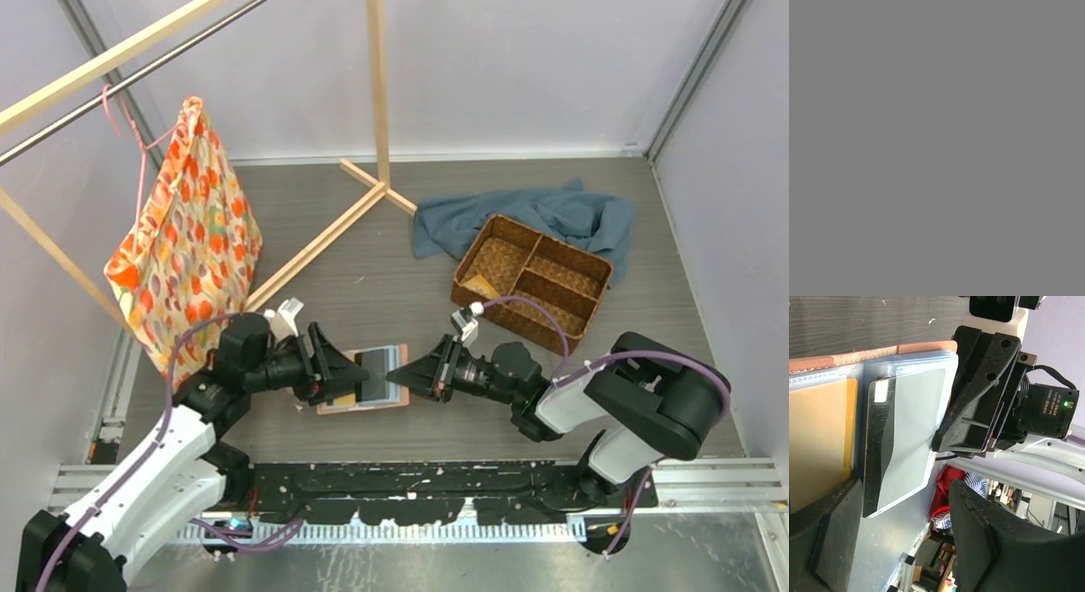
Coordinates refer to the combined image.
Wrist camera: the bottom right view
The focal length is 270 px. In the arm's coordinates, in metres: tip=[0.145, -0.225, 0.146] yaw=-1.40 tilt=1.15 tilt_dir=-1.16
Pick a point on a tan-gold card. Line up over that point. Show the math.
Tan-gold card: at (801, 456)
Where the gripper would land: (885, 471)
Gap right in the image ≈ -0.039 m
Gap up in the image ≈ 0.034 m
Image right, in the arm's axes = (cos(yaw), sin(yaw)) = (cos(-1.40), sin(-1.40)) = (0.170, -0.985)
Image up, in the arm's axes = (-sin(yaw), cos(yaw)) = (0.985, 0.170)
Move = gap right × image right + gap up × image up = -0.039 × (0.170, -0.985) + 0.034 × (0.985, 0.170) = (0.027, 0.044) m
Goal = tip + move = (0.145, -0.225) + (0.027, 0.044) = (0.172, -0.181) m
Distance to move = √(0.027² + 0.044²) = 0.052 m
Lined up before moving (within 0.02 m)? 0.052 ≥ 0.02, so no
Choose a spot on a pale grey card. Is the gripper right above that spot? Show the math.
Pale grey card: at (912, 432)
Where the gripper would land: (885, 471)
Gap right in the image ≈ 0.021 m
Gap up in the image ≈ 0.016 m
Image right, in the arm's axes = (cos(yaw), sin(yaw)) = (cos(-1.40), sin(-1.40)) = (0.170, -0.985)
Image up, in the arm's axes = (-sin(yaw), cos(yaw)) = (0.985, 0.170)
Move = gap right × image right + gap up × image up = 0.021 × (0.170, -0.985) + 0.016 × (0.985, 0.170) = (0.019, -0.018) m
Goal = tip + move = (0.145, -0.225) + (0.019, -0.018) = (0.164, -0.243) m
Distance to move = √(0.019² + (-0.018)²) = 0.026 m
Lined up (within 0.02 m)? 0.026 ≥ 0.02, so no
